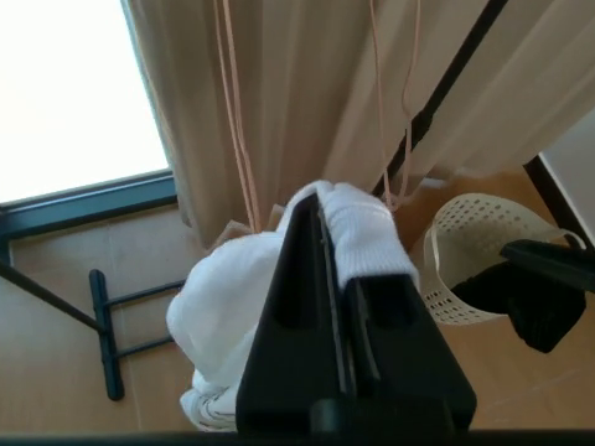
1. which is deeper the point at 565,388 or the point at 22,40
the point at 565,388
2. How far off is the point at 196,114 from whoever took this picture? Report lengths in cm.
81.0 cm
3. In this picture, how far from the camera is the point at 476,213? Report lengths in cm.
134.2 cm
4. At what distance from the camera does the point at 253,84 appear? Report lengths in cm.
78.9 cm
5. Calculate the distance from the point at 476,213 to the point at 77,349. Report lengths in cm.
131.2 cm
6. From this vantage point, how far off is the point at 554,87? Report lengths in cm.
120.0 cm
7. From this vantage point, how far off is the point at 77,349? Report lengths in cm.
118.0 cm
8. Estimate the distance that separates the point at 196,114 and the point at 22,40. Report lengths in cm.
38.6 cm
